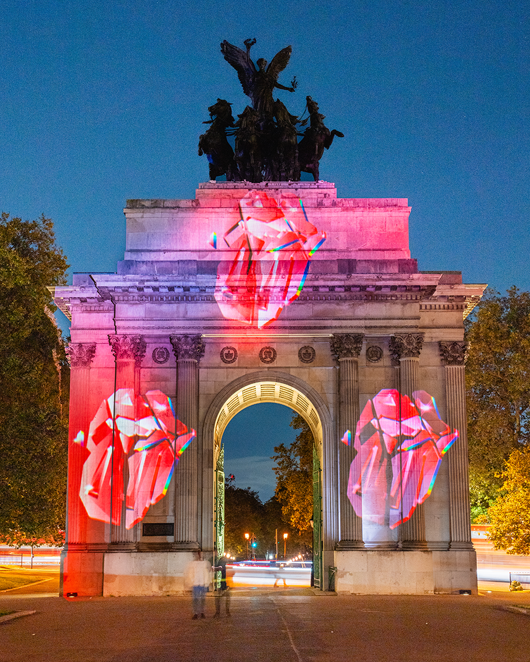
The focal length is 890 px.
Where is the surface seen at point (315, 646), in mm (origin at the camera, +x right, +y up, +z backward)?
(976, -6089, -16986)

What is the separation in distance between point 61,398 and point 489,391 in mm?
25761

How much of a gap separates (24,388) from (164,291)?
7.42 meters

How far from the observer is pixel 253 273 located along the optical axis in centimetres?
3472

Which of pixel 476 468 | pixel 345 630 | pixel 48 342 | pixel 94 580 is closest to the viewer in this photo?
pixel 345 630

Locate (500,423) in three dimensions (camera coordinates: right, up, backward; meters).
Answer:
(13.91, -5.50, -52.34)

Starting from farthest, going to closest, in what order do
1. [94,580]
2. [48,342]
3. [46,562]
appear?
[46,562] > [48,342] > [94,580]

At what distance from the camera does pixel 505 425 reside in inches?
2080

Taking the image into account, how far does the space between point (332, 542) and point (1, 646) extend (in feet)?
59.7

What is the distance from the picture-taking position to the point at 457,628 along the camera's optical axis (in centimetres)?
2015

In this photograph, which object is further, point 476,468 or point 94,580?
point 476,468

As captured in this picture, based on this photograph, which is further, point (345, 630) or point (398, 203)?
point (398, 203)

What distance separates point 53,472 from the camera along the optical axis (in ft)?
118

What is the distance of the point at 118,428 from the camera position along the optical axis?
113 ft

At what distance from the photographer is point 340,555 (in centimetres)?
3265

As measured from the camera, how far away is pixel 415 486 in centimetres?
3377

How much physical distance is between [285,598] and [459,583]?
706 cm

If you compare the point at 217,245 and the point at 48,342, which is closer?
the point at 217,245

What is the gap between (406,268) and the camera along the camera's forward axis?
34.9 meters

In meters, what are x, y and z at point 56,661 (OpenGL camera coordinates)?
(-3.65, -5.78, -15.42)

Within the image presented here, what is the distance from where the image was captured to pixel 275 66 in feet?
128

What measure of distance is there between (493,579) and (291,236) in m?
29.4

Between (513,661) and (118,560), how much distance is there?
20494 millimetres
